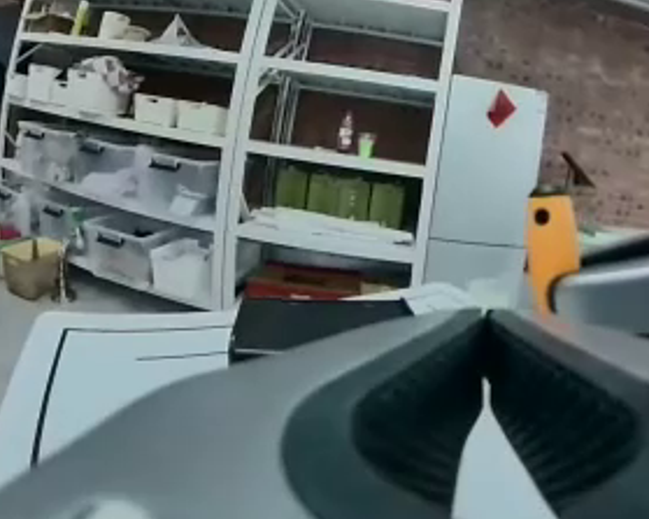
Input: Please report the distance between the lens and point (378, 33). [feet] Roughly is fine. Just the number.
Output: 7
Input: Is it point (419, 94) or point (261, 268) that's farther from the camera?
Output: point (261, 268)
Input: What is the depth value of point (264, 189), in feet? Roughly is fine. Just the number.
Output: 8
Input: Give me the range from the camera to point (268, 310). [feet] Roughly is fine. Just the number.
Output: 2
